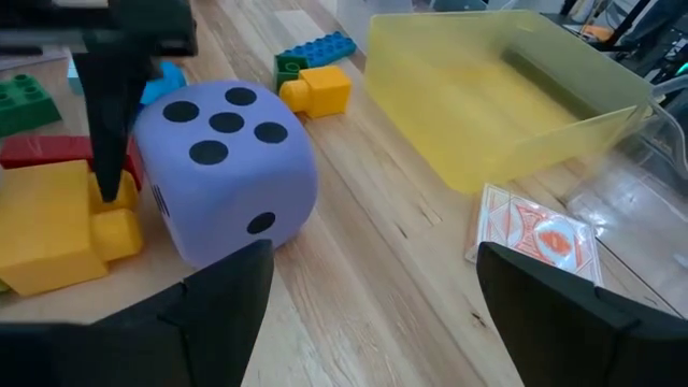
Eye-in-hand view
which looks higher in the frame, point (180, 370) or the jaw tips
the jaw tips
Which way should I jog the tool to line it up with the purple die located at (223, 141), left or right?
left
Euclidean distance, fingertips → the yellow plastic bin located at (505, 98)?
~37.4 centimeters
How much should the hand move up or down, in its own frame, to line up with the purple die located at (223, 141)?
up 2.0 centimeters
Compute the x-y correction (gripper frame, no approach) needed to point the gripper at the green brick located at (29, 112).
left 22.9 centimeters, then up 2.4 centimeters
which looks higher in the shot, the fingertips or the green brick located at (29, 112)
the green brick located at (29, 112)
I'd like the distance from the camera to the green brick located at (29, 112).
~24.0 centimeters
